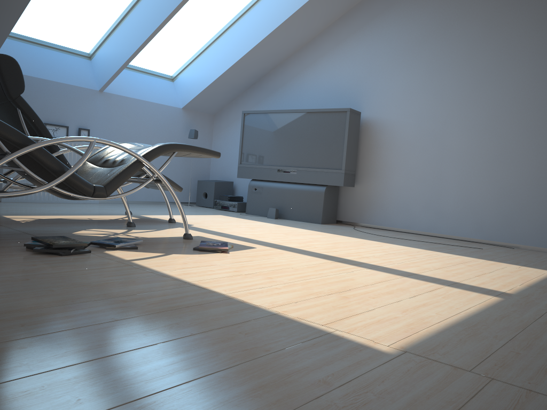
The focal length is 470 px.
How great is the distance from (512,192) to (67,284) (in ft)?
14.7

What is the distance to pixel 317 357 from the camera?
4.39ft

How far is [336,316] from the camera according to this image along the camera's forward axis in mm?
1776

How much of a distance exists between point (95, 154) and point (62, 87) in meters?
2.80

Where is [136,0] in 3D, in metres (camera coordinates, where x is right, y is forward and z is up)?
(-1.65, 5.72, 2.47)

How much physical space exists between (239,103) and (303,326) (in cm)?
626

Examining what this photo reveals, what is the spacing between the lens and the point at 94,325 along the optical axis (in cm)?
146

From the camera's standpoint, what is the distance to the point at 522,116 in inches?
192

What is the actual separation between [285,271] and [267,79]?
508cm

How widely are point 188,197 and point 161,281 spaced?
5.59 metres

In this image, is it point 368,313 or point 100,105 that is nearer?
point 368,313

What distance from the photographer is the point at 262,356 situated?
4.32 feet

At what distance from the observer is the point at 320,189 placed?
5932mm

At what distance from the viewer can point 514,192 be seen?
491 centimetres

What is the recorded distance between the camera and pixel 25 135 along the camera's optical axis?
8.79 ft

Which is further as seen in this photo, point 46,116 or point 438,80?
point 46,116

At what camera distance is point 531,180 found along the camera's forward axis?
4806 millimetres

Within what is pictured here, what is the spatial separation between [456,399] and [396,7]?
5.57 meters

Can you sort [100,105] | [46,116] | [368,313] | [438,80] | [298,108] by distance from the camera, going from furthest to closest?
[298,108] > [100,105] > [46,116] > [438,80] > [368,313]

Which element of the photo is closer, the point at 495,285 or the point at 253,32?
the point at 495,285

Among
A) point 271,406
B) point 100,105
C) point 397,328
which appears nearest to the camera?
point 271,406

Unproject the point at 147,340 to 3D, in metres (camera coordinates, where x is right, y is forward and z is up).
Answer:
(-0.36, 1.37, -0.39)

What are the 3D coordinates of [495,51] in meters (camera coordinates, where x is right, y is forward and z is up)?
(2.37, 5.05, 1.64)
